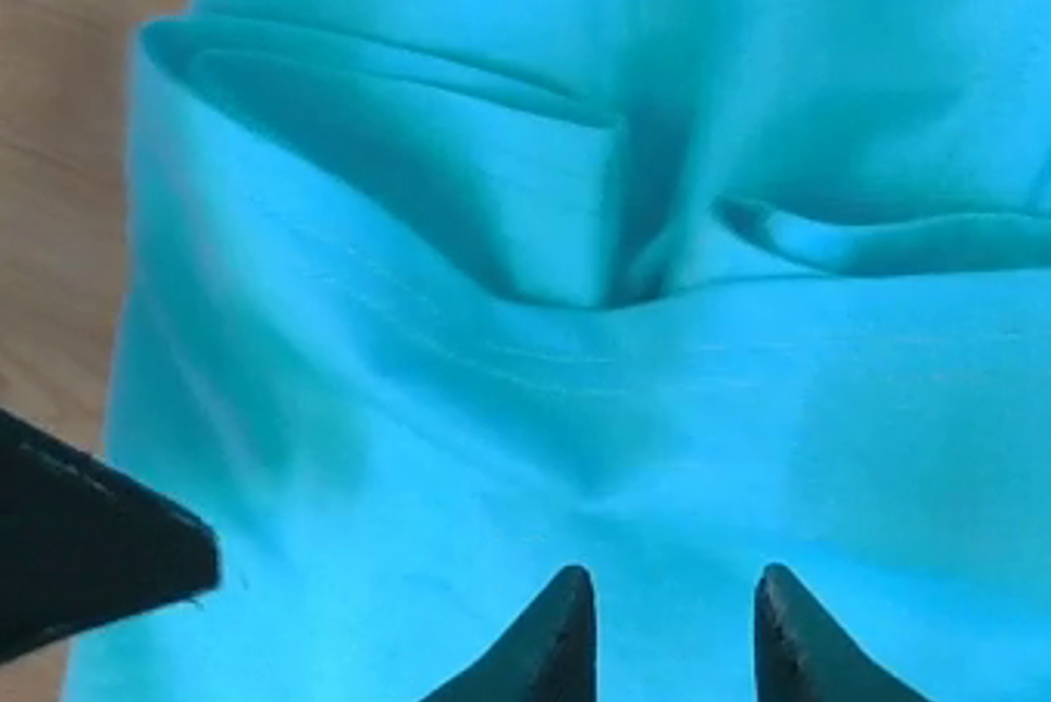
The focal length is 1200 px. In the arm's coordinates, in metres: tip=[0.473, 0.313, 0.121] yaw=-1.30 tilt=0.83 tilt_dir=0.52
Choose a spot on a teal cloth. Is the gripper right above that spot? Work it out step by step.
Teal cloth: at (715, 140)
Spot straight below the gripper: (766, 533)
Error right in the picture ≈ -0.010 m
Error up in the picture ≈ 0.068 m
Picture right, in the arm's axes = (cos(yaw), sin(yaw)) = (cos(-1.30), sin(-1.30)) = (0.267, -0.964)
Picture up, in the arm's axes = (-sin(yaw), cos(yaw)) = (0.964, 0.267)
Move = error right · picture right + error up · picture up = -0.010 · (0.267, -0.964) + 0.068 · (0.964, 0.267) = (0.063, 0.028) m
New position = tip + move = (0.473, 0.313) + (0.063, 0.028) = (0.536, 0.341) m
Length of the move = √(0.063² + 0.028²) = 0.069 m
Lined up (within 0.02 m)? 0.069 ≥ 0.02, so no
